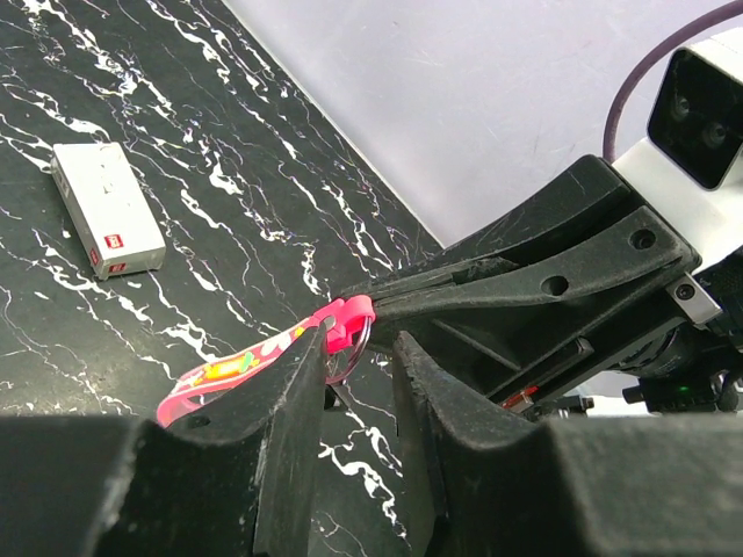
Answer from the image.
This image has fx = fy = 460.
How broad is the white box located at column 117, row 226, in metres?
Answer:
Roughly 0.058 m
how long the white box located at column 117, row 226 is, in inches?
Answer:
Roughly 4.7 in
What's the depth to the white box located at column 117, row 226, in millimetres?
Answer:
Roughly 376 mm
